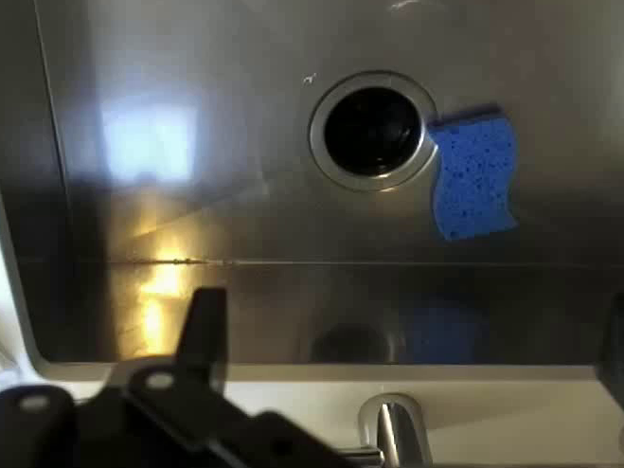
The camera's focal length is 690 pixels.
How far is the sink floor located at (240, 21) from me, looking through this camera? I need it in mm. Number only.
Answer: 552
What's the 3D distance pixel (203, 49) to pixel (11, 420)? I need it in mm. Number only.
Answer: 497
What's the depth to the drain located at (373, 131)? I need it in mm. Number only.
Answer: 614
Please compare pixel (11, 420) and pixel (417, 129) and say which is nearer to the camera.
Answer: pixel (11, 420)
